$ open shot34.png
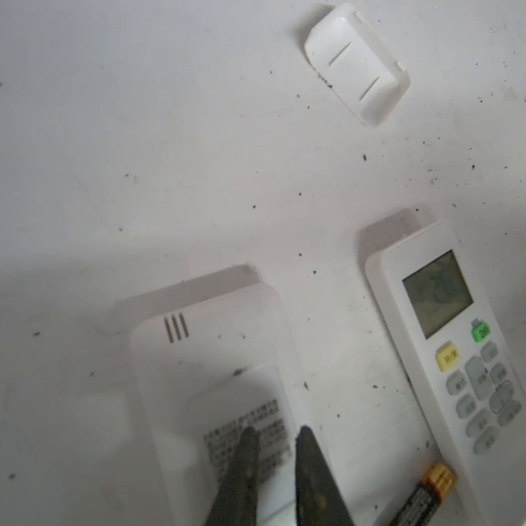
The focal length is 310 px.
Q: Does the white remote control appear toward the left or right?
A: right
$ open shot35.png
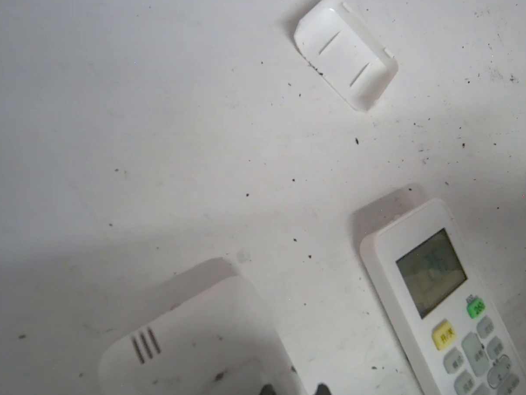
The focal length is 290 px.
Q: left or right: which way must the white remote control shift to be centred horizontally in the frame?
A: right
